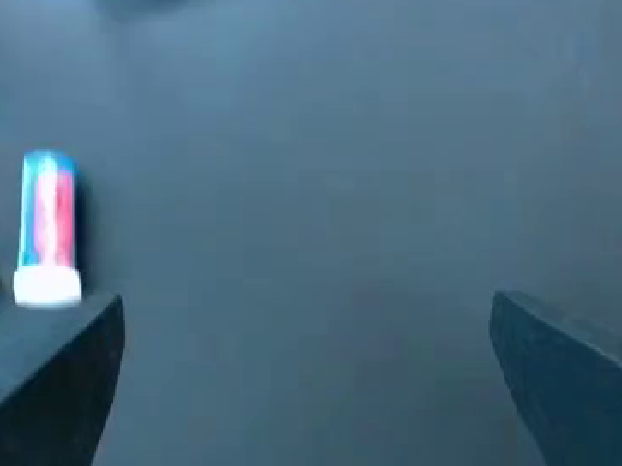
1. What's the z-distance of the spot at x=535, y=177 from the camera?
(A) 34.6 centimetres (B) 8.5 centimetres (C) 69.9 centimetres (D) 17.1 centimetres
(D)
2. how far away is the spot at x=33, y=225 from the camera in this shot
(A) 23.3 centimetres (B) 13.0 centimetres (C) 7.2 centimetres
(A)
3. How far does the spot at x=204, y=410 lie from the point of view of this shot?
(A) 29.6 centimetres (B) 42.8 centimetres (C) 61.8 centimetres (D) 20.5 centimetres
(D)
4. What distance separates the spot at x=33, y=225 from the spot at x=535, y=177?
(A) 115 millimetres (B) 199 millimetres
(B)
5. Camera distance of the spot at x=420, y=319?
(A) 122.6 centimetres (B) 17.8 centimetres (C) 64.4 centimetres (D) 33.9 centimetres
(B)
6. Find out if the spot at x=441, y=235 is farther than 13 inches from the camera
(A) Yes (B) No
(B)
